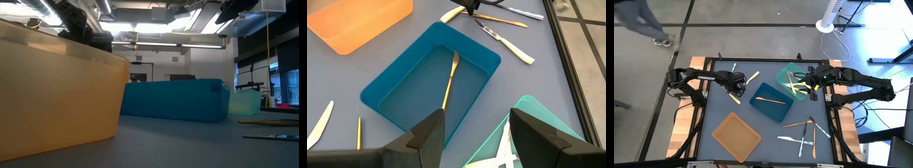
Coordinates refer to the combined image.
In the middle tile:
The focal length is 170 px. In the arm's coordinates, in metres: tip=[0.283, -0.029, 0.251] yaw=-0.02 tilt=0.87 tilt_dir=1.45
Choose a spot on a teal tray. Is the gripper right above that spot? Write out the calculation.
Teal tray: pixel (537, 110)
Spot straight below the gripper: (449, 162)
Gap right in the picture ≈ 0.187 m
Gap up in the picture ≈ 0.103 m
Picture right, in the arm's axes = (cos(yaw), sin(yaw)) = (cos(-0.02), sin(-0.02)) = (1.000, -0.020)
Picture up, in the arm's axes = (-sin(yaw), cos(yaw)) = (0.020, 1.000)
Move = gap right · picture right + gap up · picture up = 0.187 · (1.000, -0.020) + 0.103 · (0.020, 1.000) = (0.189, 0.099) m
Goal = tip + move = (0.283, -0.029) + (0.189, 0.099) = (0.472, 0.070) m
Length of the move = √(0.189² + 0.099²) = 0.213 m
Lined up (within 0.02 m)? 0.213 ≥ 0.02, so no
